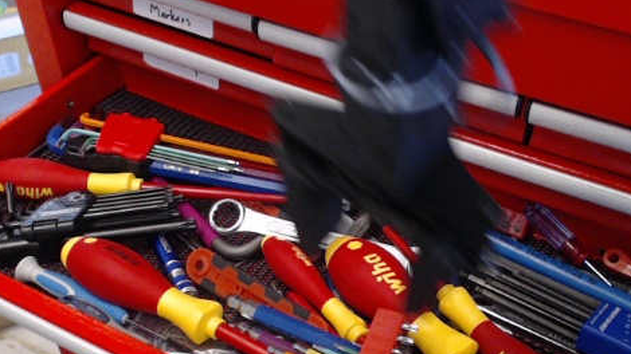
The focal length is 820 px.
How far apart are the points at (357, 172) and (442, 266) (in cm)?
4.6
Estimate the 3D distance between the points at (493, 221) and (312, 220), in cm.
8.6
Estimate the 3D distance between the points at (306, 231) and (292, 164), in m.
0.03
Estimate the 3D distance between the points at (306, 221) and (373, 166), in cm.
5.8
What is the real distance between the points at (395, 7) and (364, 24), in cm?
1.7
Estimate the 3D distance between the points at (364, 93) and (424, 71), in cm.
2.0
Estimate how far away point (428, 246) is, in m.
0.30
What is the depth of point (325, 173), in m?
0.32
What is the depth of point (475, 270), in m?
0.30
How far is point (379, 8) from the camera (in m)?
0.23
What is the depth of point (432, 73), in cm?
25.8
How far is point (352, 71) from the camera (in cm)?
26.0
